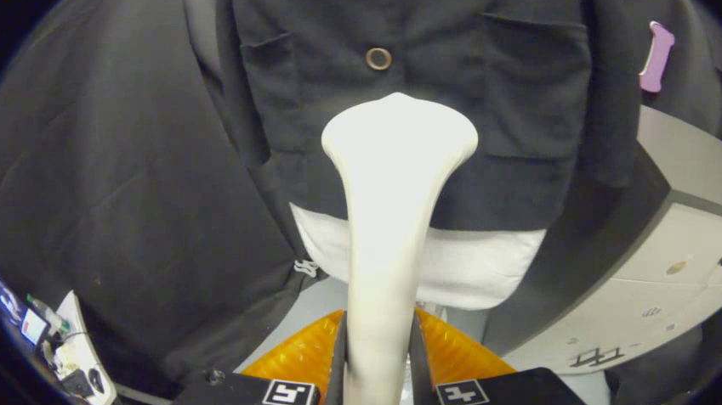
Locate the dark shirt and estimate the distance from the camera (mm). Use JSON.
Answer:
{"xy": [417, 64], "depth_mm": 202}

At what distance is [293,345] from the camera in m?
0.101

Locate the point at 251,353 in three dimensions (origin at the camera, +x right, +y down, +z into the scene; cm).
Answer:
(-57.1, 86.5, 108.9)

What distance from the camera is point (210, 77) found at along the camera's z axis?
2.398ft

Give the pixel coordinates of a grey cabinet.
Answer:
[681, 276]

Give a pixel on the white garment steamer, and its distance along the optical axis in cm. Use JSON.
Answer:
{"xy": [388, 233], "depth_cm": 13.0}

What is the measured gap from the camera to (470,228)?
0.251m

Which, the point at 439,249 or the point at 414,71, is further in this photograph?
the point at 439,249

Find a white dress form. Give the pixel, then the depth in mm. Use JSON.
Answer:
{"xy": [477, 267], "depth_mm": 281}

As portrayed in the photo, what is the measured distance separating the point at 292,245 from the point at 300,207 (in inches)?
43.88

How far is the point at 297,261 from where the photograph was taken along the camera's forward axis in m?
1.480

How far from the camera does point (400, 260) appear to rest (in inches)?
4.93

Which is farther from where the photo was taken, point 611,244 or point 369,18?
point 611,244

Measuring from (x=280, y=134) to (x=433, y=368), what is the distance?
0.301 m

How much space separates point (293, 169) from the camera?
0.324 meters

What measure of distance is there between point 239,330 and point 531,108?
146.9cm

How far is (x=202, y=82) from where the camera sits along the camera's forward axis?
726 millimetres

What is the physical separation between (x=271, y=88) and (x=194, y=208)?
0.787 metres

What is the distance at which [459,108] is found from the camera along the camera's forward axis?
0.687 ft

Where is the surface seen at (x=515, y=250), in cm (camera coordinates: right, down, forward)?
(16.5, 5.9, 25.6)

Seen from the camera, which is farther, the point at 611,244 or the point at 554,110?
the point at 611,244
